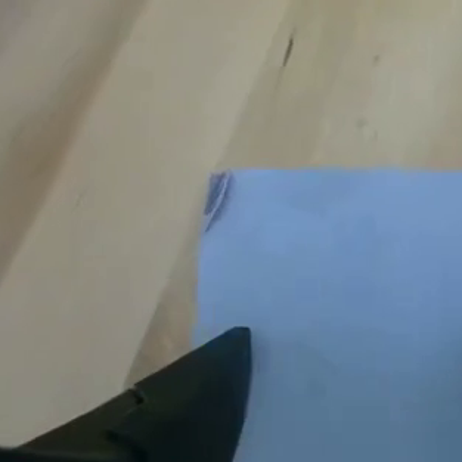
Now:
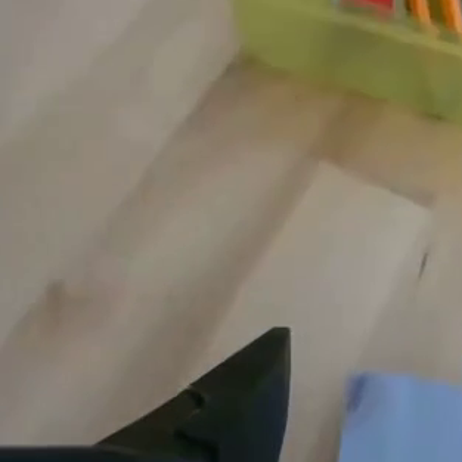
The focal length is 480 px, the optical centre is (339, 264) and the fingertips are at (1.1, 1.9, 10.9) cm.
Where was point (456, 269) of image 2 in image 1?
[328, 51]
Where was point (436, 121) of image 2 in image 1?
out of view
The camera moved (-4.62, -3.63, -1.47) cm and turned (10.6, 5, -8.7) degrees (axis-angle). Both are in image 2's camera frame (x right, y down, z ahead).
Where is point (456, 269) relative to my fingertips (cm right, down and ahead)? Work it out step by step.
In image 1: (328, 51)
Lens distortion: small
With the camera's turn undone = (328, 51) rotated by (-10.6, -5, 8.7) degrees = (312, 147)
Parallax in x = 312 - 456 = -144 px
Pixels from centre = 312 - 339 = -27 px
Depth = (focal length · move right - pixels from centre · move ahead) / parallax = (480 · (-4.62) - (-27) · (-1.47)) / (-144) = (-2217.6 - 39.69) / (-144) = -2257.29 / (-144) = 15.7 cm
Right of the camera = (x - centre x) · depth / focal length = (456 - 339) · 15.7 / 480 = 3.8 cm
Down from the camera = (y - centre y) · depth / focal length = (269 - 264) · 15.7 / 480 = 0.2 cm
Offset = (right, down, depth) - fingertips = (3.8, 0.2, 15.7) - (1.1, 1.9, 10.9) = (2.7, -1.7, 4.8) cm
Is that point where the fingertips would close? no
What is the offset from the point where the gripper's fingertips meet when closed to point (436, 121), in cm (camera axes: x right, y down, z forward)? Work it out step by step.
In image 1: out of view, so can't triangulate
Estimated depth ≈ 17.5 cm
Right of the camera = (x - centre x) · depth / focal length = (436 - 339) · 17.5 / 480 = 3.5 cm
Down from the camera = (y - centre y) · depth / focal length = (121 - 264) · 17.5 / 480 = -5.2 cm
Offset = (right, down, depth) - fingertips = (3.5, -5.2, 17.5) - (1.1, 1.9, 10.9) = (2.4, -7.1, 6.6) cm
Is that point where the fingertips would close? no
